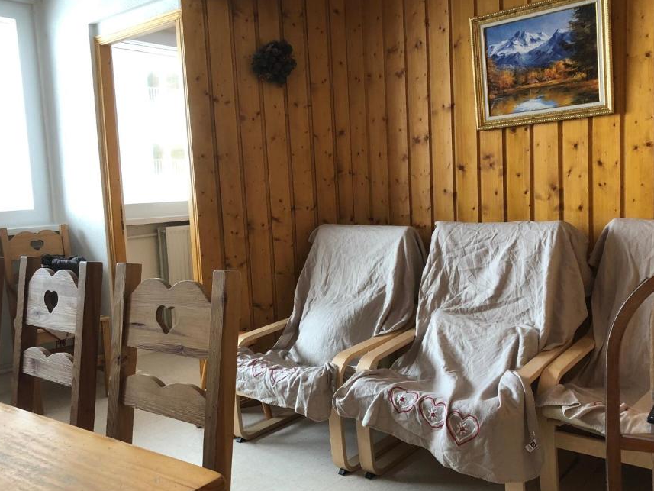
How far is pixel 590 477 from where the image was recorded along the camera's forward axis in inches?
98.0

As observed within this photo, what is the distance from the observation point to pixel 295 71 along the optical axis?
3.51 meters

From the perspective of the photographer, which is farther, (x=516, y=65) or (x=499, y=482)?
(x=516, y=65)

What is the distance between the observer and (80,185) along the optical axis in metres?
3.85

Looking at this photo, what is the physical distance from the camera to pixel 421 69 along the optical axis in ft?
11.1

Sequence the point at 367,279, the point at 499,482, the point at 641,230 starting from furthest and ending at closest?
the point at 367,279, the point at 641,230, the point at 499,482

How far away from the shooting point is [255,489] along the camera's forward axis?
2.54 metres

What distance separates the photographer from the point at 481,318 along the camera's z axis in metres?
2.77

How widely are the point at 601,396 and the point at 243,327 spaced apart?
1.82 meters

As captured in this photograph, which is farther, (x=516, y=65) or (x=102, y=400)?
(x=102, y=400)

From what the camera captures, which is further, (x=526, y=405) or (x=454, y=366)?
(x=454, y=366)

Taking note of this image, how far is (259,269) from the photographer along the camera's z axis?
3459 millimetres

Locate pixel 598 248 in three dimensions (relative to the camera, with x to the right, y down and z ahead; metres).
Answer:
(1.14, 0.01, 2.71)

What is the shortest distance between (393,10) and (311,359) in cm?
188

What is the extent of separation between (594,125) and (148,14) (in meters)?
2.24

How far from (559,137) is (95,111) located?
8.12 ft

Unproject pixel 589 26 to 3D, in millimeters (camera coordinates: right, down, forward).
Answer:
(1120, -934, 2764)

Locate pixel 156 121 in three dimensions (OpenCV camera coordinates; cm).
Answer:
(-124, -90, 472)

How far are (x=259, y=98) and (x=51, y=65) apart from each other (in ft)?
4.71

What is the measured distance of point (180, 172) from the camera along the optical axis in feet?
16.0

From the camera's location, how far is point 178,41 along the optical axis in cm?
319

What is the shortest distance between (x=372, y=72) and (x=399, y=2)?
0.39 meters

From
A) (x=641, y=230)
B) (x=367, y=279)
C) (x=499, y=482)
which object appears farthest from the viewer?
(x=367, y=279)
